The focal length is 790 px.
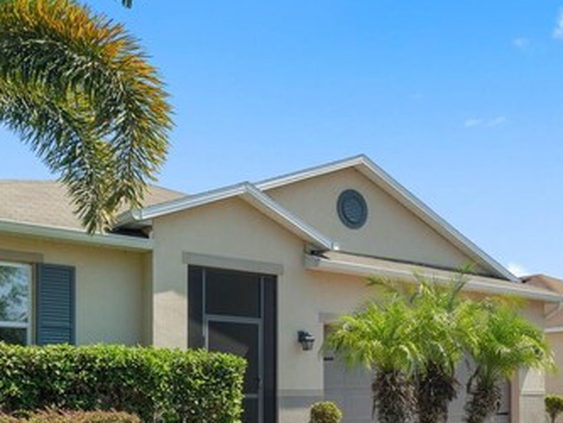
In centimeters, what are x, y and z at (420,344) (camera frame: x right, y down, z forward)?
(182, 175, 1043)

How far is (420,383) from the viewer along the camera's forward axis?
35.3 feet

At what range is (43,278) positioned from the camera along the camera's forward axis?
12.6 meters

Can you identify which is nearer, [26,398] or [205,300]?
[26,398]

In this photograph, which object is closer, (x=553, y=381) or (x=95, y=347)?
(x=95, y=347)

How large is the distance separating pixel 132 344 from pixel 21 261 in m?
2.39

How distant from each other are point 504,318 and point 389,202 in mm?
9326

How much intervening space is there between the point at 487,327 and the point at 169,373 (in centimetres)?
472

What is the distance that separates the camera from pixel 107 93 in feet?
32.8

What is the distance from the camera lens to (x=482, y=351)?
34.5ft

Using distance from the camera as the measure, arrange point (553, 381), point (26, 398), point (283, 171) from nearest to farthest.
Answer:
point (26, 398) < point (283, 171) < point (553, 381)

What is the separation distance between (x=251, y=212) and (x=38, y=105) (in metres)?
5.17

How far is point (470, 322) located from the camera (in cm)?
1054

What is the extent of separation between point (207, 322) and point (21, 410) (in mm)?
4593

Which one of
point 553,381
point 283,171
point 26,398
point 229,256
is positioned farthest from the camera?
point 553,381

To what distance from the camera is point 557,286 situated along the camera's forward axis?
28653 mm

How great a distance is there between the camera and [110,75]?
9953mm

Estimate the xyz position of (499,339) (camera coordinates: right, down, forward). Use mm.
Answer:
(2871, 1689, 10492)

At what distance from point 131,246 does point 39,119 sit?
2899 millimetres

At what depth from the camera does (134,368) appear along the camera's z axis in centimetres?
1151

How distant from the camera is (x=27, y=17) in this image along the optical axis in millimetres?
9702

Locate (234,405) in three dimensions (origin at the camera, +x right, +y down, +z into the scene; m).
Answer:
(-0.76, 3.12, 12.60)

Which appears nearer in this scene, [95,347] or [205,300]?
[95,347]
